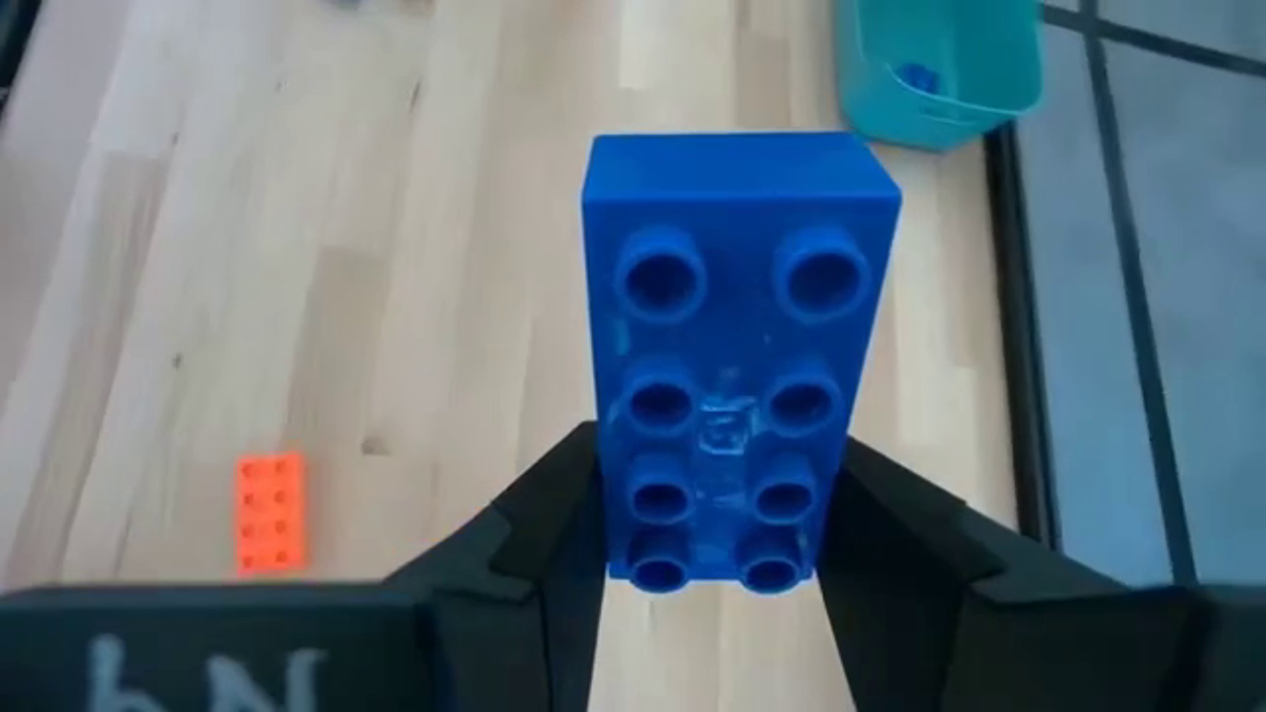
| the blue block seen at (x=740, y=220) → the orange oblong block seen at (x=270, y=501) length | 36.9 cm |
